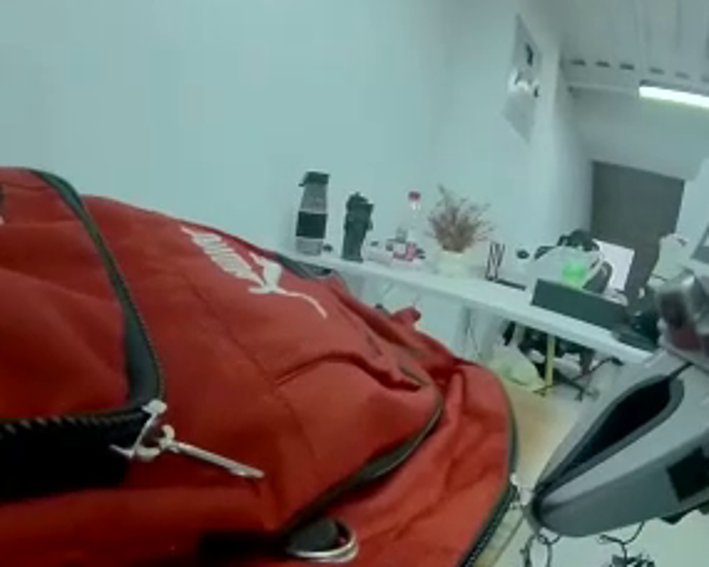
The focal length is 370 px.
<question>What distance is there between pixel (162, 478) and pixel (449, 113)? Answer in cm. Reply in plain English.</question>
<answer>Roughly 208.2 centimetres in a straight line.</answer>
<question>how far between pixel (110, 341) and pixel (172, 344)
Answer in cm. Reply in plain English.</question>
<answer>About 2.9 centimetres.</answer>
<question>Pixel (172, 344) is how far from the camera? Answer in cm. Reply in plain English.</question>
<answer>About 12.0 centimetres.</answer>
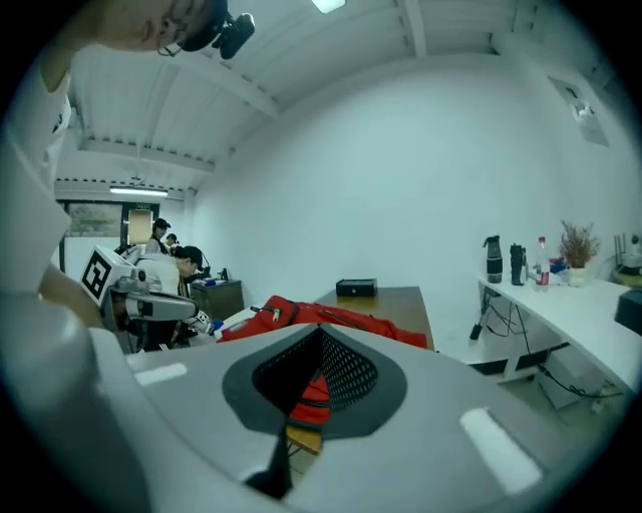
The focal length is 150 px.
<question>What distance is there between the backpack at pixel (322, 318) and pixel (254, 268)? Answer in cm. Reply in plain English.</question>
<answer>Roughly 156.1 centimetres in a straight line.</answer>
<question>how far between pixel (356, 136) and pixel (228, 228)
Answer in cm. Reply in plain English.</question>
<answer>About 199.7 centimetres.</answer>
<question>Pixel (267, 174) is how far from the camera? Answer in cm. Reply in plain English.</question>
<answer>About 151.4 centimetres.</answer>
